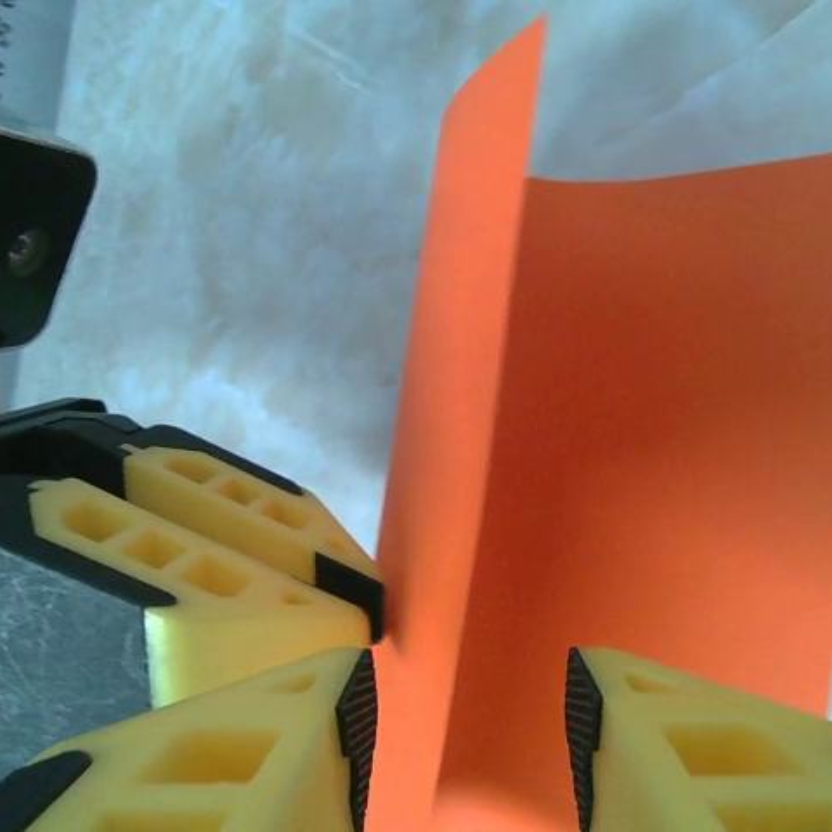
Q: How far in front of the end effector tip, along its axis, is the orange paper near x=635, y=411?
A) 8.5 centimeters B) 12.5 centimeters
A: A
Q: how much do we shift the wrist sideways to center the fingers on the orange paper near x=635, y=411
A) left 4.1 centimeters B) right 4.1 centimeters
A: B
